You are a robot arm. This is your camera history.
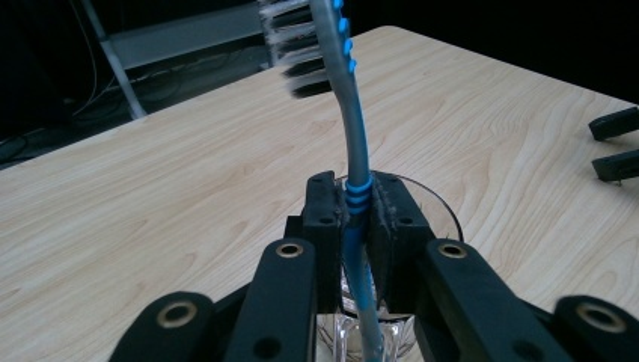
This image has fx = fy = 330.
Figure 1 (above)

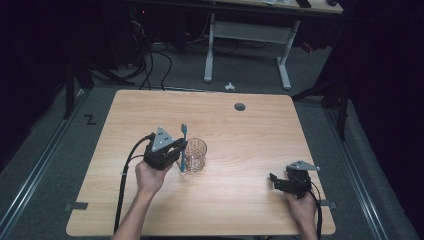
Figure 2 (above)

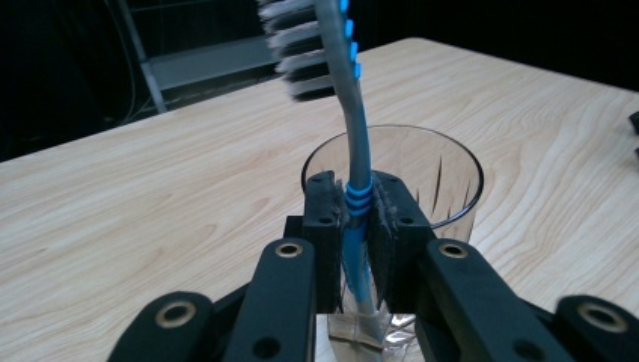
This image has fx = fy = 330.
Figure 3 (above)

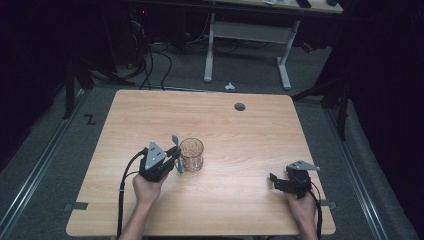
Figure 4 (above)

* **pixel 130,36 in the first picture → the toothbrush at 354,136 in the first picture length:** 160.3 cm
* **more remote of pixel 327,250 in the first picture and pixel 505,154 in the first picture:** pixel 505,154 in the first picture
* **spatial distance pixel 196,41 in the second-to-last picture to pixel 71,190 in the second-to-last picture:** 139.1 cm
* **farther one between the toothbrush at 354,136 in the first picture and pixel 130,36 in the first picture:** pixel 130,36 in the first picture
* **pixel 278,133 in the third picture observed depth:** 37.2 cm
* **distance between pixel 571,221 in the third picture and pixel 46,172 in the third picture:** 48.4 cm
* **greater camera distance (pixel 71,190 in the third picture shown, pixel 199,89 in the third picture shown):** pixel 199,89 in the third picture shown
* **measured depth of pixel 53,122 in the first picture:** 134.1 cm
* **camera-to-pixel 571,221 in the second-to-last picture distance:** 24.9 cm
